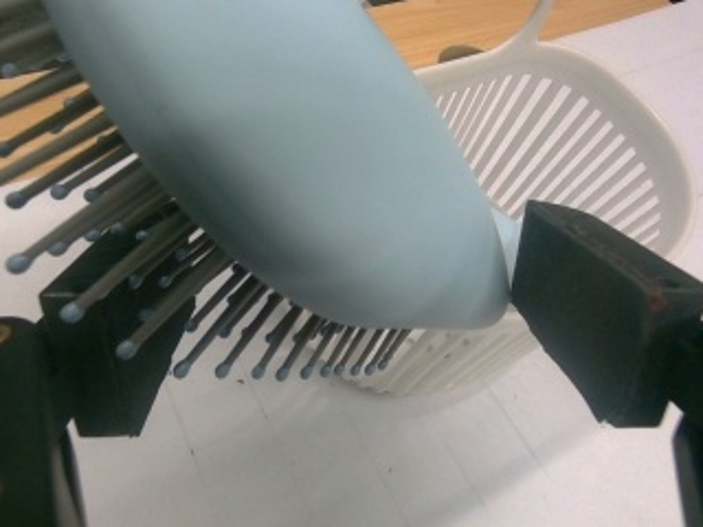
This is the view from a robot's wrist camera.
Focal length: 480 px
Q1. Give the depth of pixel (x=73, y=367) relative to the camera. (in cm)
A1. 7.2 cm

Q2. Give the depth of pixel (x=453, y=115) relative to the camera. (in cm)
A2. 19.0 cm

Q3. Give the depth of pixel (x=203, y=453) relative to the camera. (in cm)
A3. 17.7 cm

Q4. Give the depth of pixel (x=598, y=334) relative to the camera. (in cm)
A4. 8.7 cm

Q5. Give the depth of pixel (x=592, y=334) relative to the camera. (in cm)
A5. 8.8 cm

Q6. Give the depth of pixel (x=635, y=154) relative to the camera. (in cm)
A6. 17.9 cm

